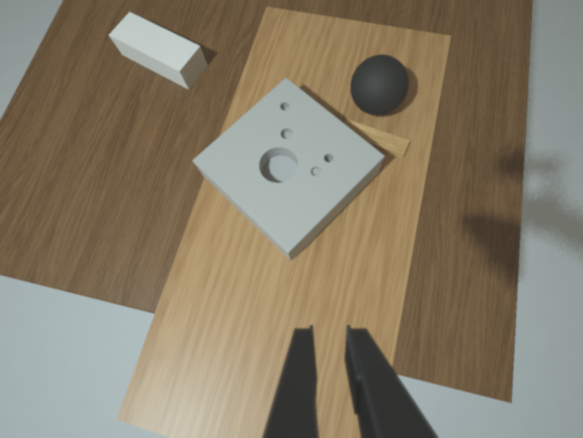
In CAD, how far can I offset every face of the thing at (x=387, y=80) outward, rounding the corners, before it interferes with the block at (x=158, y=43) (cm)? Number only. 20
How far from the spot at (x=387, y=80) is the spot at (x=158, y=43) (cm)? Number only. 29
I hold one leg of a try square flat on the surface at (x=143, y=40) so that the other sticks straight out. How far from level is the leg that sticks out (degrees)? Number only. 90
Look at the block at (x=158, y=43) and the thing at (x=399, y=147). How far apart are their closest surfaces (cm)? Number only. 20
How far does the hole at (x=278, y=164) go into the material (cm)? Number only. 2
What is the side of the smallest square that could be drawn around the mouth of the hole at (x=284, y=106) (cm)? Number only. 1
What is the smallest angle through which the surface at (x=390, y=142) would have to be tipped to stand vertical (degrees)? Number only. 90
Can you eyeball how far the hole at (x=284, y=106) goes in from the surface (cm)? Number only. 1
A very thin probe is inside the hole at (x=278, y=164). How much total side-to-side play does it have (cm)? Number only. 4
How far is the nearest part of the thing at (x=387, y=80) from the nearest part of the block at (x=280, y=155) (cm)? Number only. 4
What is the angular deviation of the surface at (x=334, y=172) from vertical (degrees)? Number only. 90
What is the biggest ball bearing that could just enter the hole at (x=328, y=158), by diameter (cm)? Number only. 1
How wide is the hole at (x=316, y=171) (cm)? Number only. 1
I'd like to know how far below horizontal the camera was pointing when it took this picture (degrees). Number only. 72
